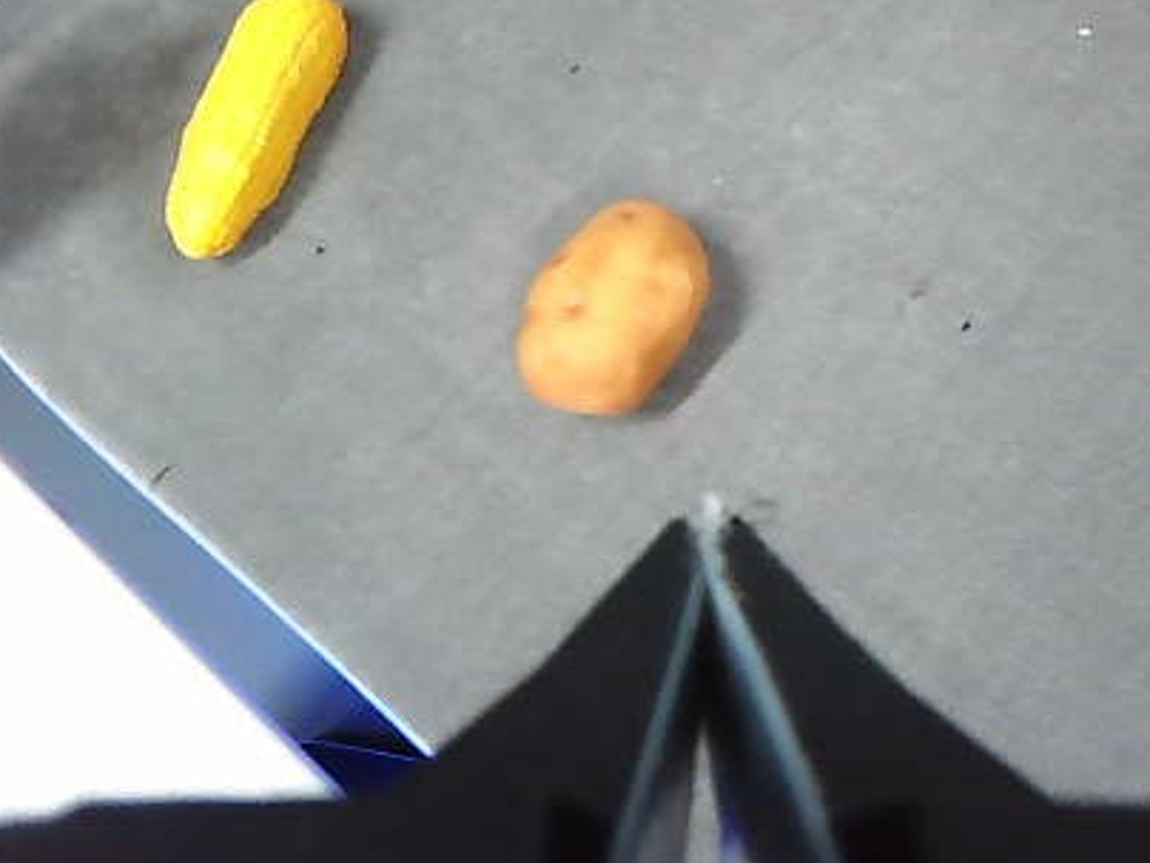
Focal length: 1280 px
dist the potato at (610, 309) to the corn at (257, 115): 18.5cm
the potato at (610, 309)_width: 6.3cm
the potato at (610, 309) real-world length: 8.8cm
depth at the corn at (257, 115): 53.7cm
